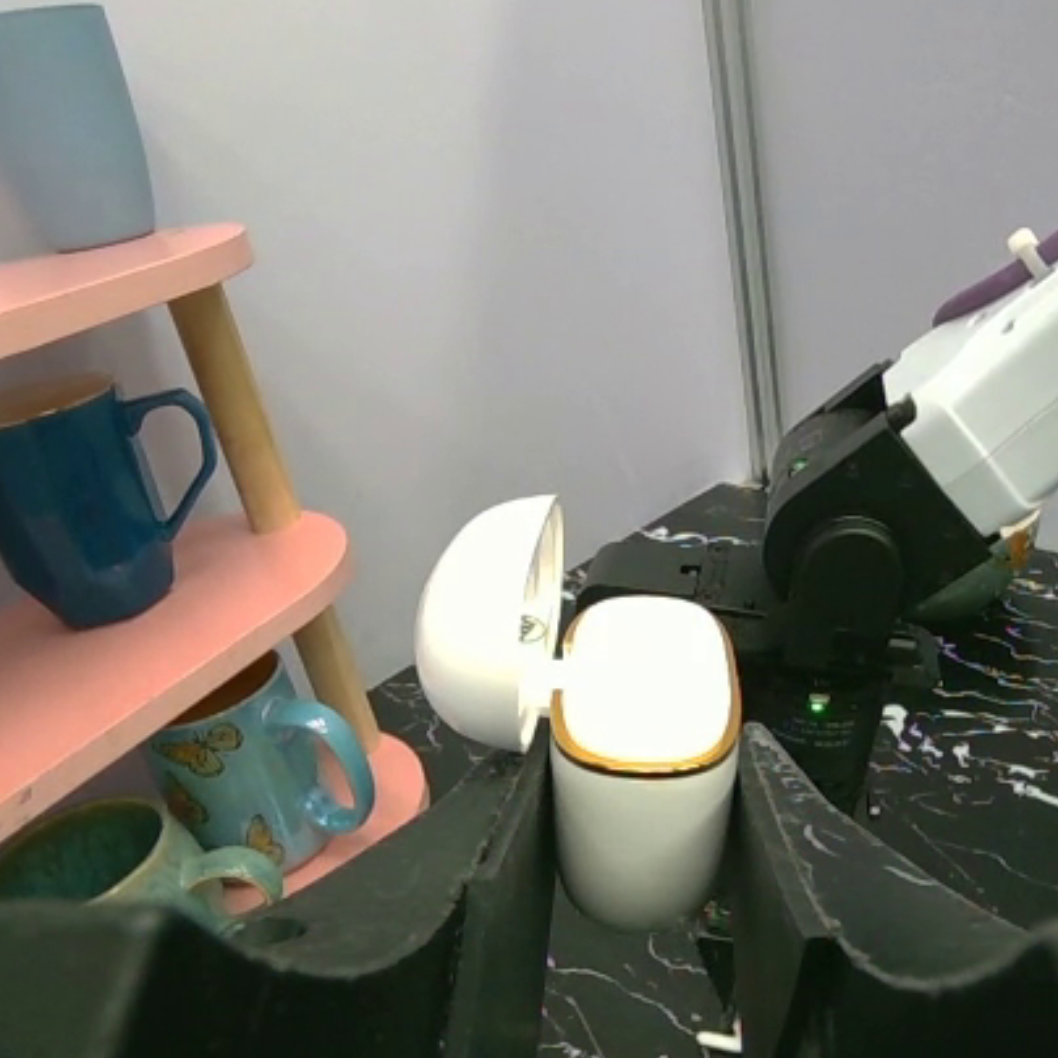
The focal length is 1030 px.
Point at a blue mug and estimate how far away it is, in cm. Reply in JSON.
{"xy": [48, 459], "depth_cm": 46.2}
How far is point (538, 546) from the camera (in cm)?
13.8
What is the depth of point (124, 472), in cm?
49.2
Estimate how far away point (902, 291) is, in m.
0.895
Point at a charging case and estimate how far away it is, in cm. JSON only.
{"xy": [640, 697], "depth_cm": 12.3}
